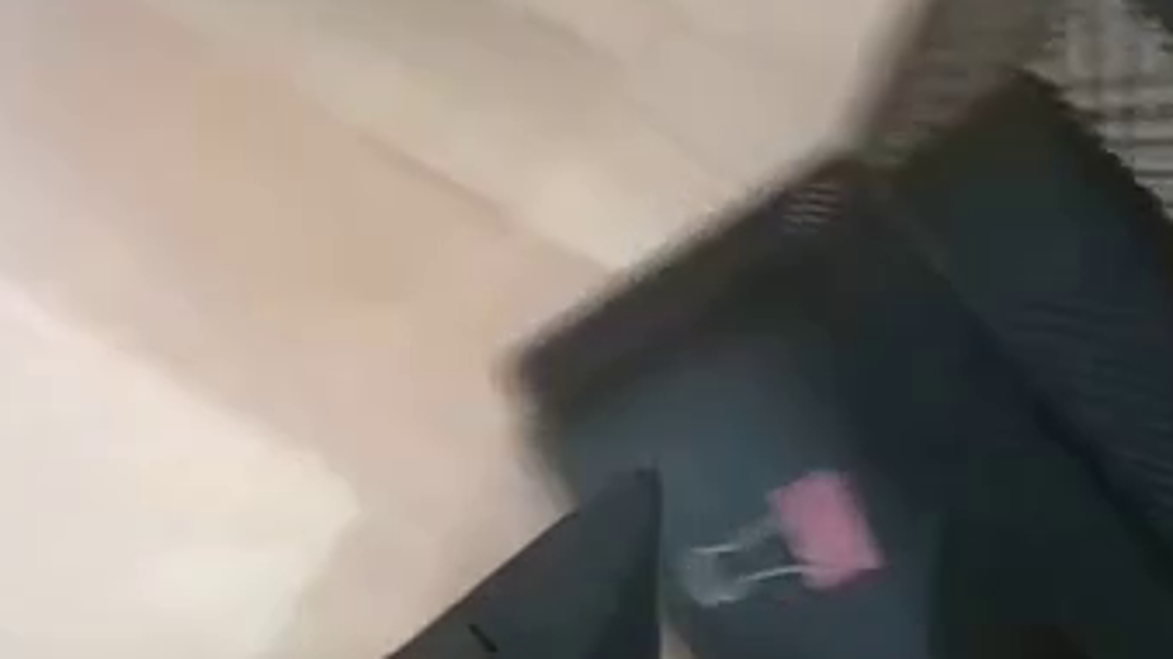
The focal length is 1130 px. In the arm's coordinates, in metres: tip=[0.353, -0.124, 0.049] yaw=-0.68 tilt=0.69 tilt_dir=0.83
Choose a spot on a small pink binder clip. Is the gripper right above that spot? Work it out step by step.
Small pink binder clip: at (789, 542)
Spot straight below the gripper: (739, 610)
Error right in the image ≈ 0.007 m
Error up in the image ≈ 0.009 m
Image right, in the arm's axes = (cos(yaw), sin(yaw)) = (cos(-0.68), sin(-0.68)) = (0.778, -0.629)
Image up, in the arm's axes = (-sin(yaw), cos(yaw)) = (0.629, 0.778)
Move = error right × image right + error up × image up = 0.007 × (0.778, -0.629) + 0.009 × (0.629, 0.778) = (0.011, 0.003) m
Target = tip + move = (0.353, -0.124) + (0.011, 0.003) = (0.364, -0.121) m
Distance to move = √(0.011² + 0.003²) = 0.011 m
Lined up (within 0.02 m)? 0.011 < 0.02, so yes
